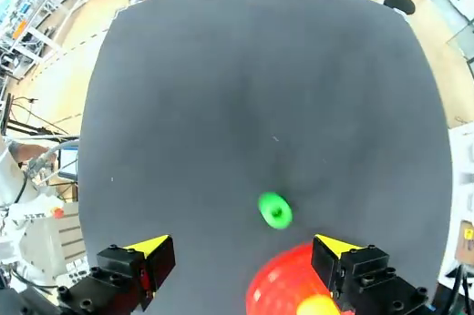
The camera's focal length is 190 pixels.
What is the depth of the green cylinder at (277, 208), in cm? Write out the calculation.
Actual size ≈ 2.4 cm
Edge pixels: (263, 218), (287, 202)
Apparent size = √((287 − 263)² + (218 − 202)²) = 29 px
Distance from the camera = focal length × actual size ÷ apparent size = 190 × 2.4 ÷ 29 = 15.7 cm
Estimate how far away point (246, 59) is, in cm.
22.1
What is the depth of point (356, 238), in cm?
19.9
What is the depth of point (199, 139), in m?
0.216
